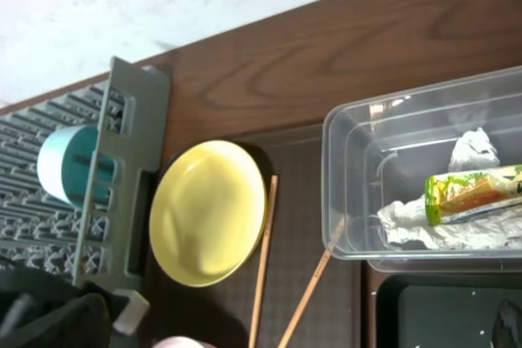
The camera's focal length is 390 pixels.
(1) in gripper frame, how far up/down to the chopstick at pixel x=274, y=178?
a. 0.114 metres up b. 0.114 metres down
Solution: b
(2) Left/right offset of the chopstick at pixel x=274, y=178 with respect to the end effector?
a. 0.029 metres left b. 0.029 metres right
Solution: a
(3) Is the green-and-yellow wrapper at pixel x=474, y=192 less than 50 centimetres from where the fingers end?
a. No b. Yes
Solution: b
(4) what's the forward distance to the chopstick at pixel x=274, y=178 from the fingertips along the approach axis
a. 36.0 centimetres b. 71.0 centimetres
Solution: a
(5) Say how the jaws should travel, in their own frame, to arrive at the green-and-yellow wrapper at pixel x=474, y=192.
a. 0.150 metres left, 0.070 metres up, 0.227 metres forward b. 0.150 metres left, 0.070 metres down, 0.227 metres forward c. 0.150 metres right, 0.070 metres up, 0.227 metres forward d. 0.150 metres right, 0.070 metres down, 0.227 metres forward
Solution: d
